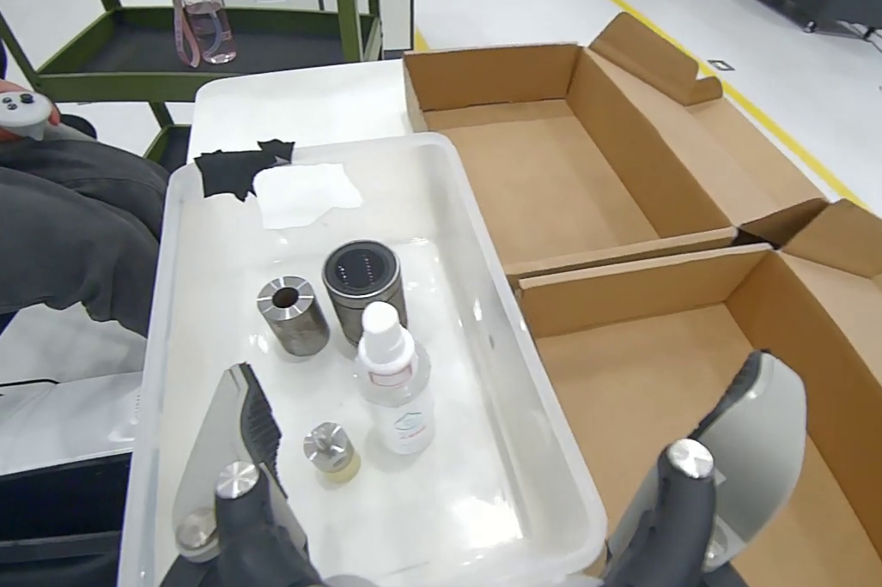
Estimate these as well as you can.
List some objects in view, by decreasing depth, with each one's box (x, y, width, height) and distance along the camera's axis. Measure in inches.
1. cardboard box: [405, 13, 420, 261]; 17.7 in
2. black metal cylinder: [257, 275, 73, 81]; 11.7 in
3. black metal cylinder: [323, 240, 84, 105]; 11.6 in
4. clear plastic bottle: [356, 302, 79, 153]; 7.5 in

